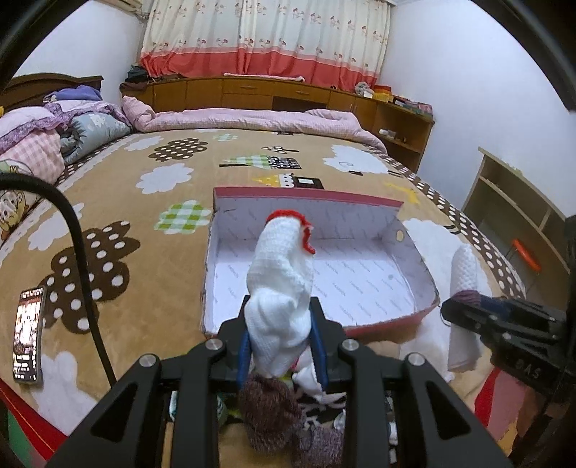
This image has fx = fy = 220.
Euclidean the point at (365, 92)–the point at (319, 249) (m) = 2.48
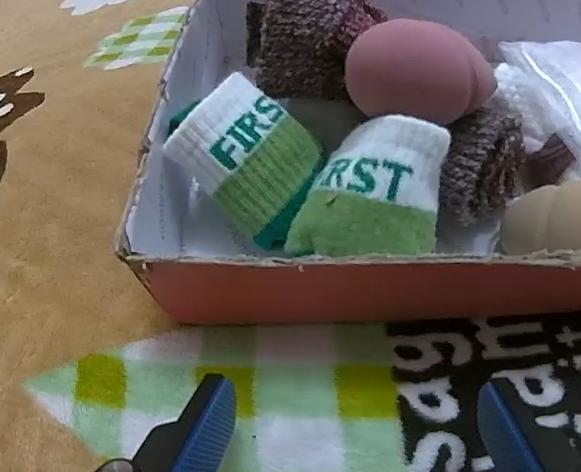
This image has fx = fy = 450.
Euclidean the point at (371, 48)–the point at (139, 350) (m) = 0.13
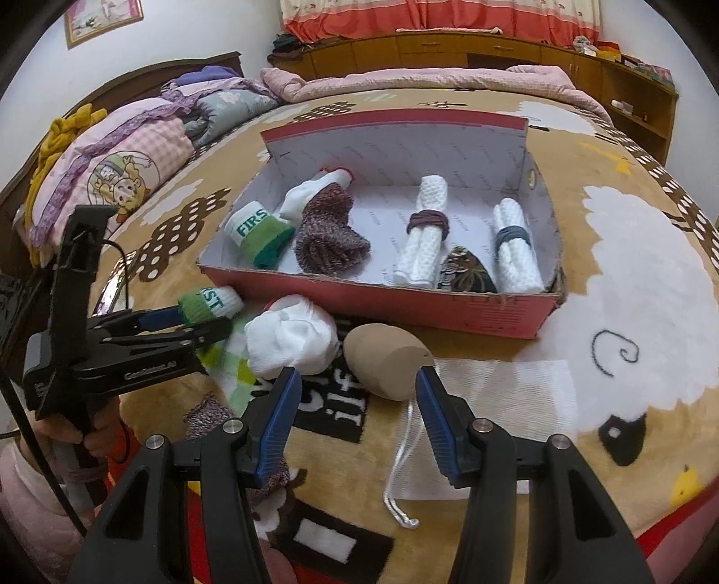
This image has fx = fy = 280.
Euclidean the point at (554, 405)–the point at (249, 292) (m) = 0.24
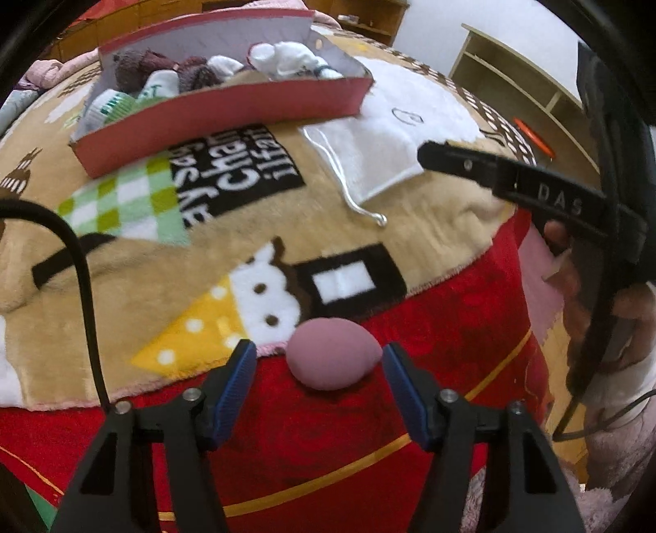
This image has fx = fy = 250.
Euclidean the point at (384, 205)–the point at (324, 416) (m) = 0.16
